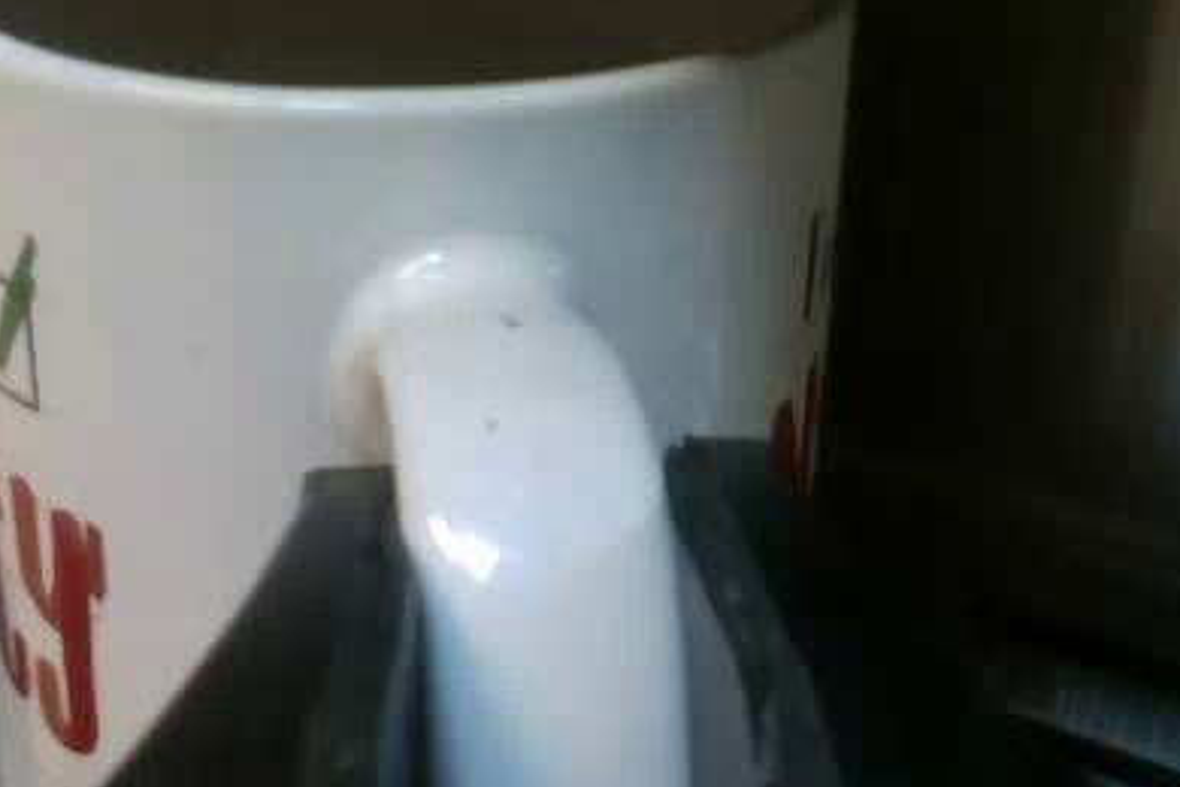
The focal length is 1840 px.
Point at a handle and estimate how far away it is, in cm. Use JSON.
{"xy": [500, 404], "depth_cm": 10.8}
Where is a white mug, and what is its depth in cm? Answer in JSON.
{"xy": [319, 171], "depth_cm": 12.6}
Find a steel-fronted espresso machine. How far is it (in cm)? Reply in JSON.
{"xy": [1139, 585], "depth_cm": 22.8}
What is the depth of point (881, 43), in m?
0.208
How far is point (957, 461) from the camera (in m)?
0.238
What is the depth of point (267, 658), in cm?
8.5
